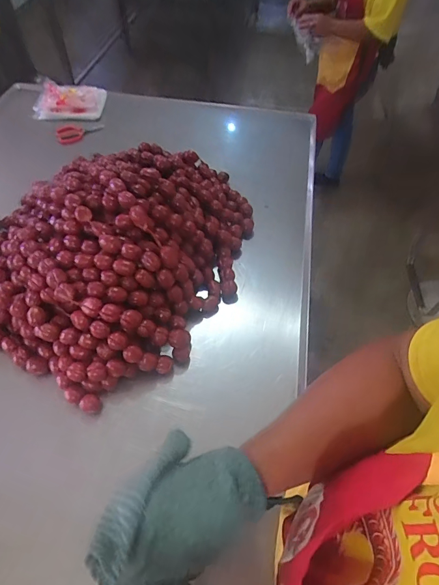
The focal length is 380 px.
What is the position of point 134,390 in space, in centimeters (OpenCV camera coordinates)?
(-16.3, 18.8, 73.4)

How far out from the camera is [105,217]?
0.770 meters

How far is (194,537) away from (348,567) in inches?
5.13

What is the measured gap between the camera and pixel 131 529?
303mm

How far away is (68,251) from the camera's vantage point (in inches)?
29.39

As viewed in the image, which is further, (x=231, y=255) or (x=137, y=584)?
(x=231, y=255)

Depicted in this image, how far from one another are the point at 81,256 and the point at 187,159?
0.443m

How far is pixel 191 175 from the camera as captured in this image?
38.88 inches

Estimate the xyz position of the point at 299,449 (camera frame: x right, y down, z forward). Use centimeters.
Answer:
(8.4, 16.6, 40.3)

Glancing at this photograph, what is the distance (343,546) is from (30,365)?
2.044ft

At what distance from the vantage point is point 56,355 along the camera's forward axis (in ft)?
2.403

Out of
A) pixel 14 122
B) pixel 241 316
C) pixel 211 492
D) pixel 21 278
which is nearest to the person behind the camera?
pixel 211 492

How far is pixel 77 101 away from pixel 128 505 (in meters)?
1.292

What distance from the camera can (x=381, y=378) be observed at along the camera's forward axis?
0.430m

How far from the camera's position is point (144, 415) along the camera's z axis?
69.3 centimetres

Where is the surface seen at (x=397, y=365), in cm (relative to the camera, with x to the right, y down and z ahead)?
(20.2, 8.3, 43.4)

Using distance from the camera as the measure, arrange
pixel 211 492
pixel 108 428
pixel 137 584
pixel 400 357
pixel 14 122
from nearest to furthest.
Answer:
1. pixel 137 584
2. pixel 211 492
3. pixel 400 357
4. pixel 108 428
5. pixel 14 122

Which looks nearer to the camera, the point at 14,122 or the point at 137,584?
the point at 137,584

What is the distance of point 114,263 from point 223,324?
27.3 cm

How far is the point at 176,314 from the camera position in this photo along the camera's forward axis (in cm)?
78.5

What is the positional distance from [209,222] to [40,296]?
1.365ft

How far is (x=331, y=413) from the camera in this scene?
415 millimetres

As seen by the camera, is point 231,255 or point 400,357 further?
point 231,255
